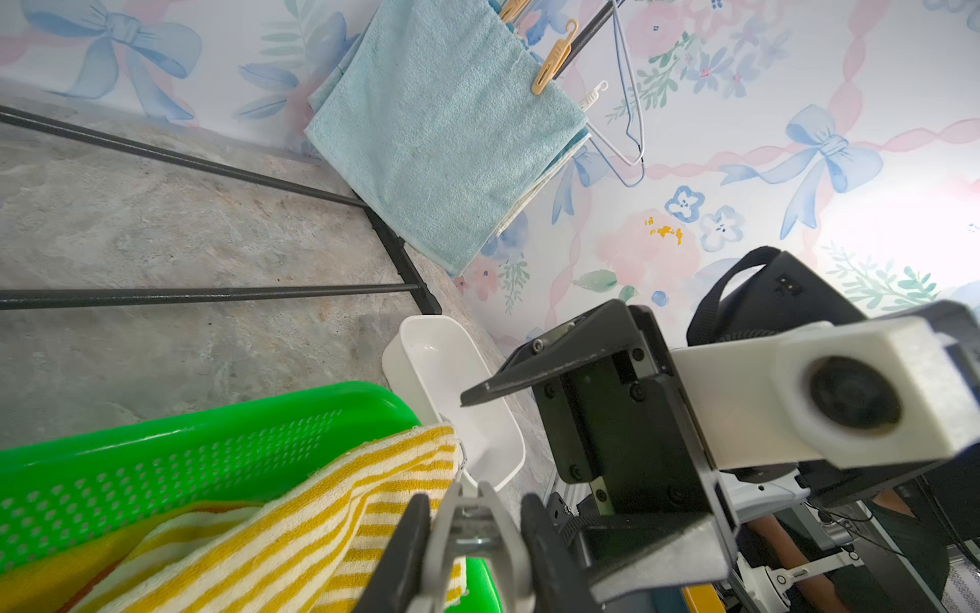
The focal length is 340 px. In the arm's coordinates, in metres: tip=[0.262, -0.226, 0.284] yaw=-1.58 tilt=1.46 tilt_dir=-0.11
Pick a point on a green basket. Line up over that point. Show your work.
Green basket: pixel (83, 486)
Spot straight below the gripper: (483, 506)
Gap right in the picture ≈ -0.097 m
Gap up in the picture ≈ 0.045 m
Picture right, in the arm's axes = (cos(yaw), sin(yaw)) = (cos(-1.58), sin(-1.58)) = (-0.009, -1.000)
Picture up, in the arm's axes = (-sin(yaw), cos(yaw)) = (1.000, -0.009)
Move = gap right * picture right + gap up * picture up = -0.097 * (-0.009, -1.000) + 0.045 * (1.000, -0.009) = (0.046, 0.097) m
Target = tip + move = (0.262, -0.226) + (0.046, 0.097) = (0.308, -0.129) m
Length of the move = sqrt(0.046^2 + 0.097^2) = 0.107 m
Lined up before the move (within 0.02 m)? 0.107 >= 0.02, so no
